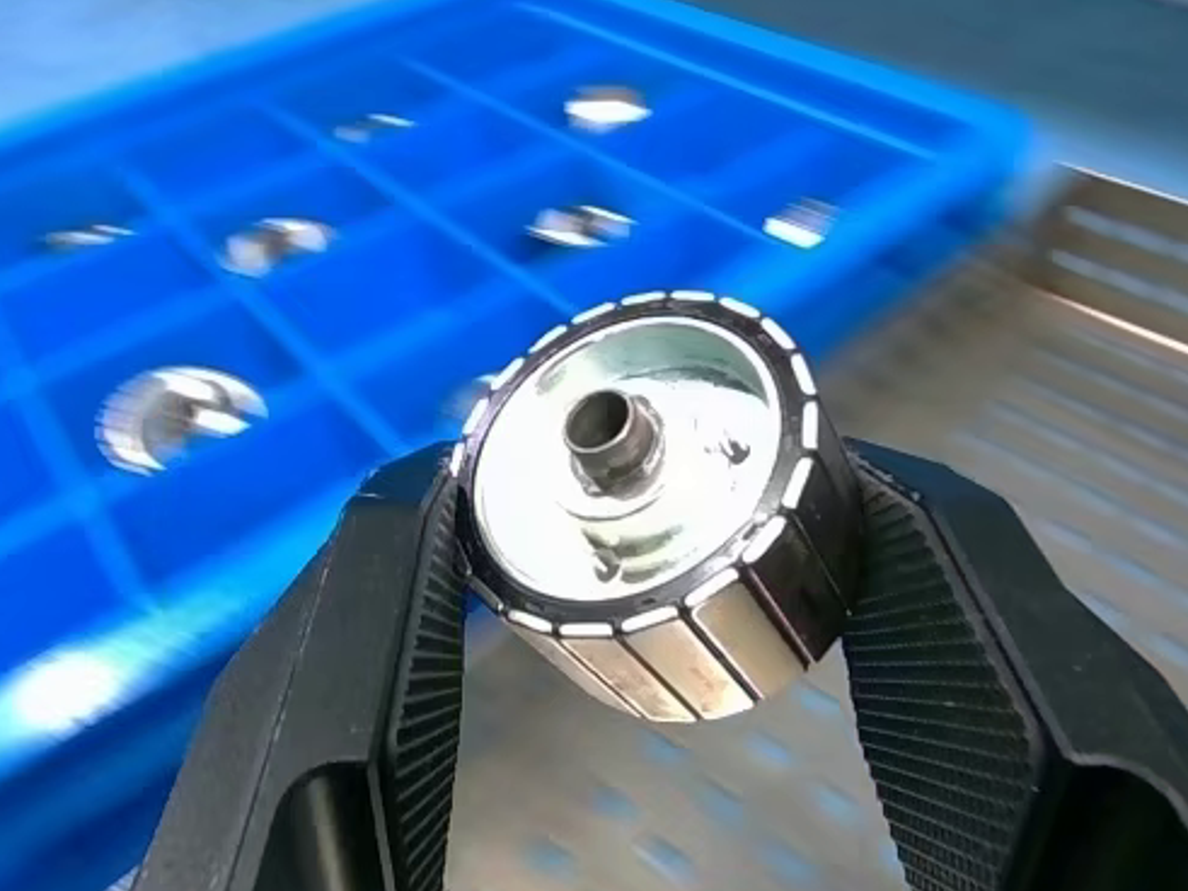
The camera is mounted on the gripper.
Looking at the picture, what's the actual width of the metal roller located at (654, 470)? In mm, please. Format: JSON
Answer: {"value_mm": 34}
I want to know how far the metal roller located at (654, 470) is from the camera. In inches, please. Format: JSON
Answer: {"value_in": 3.4}
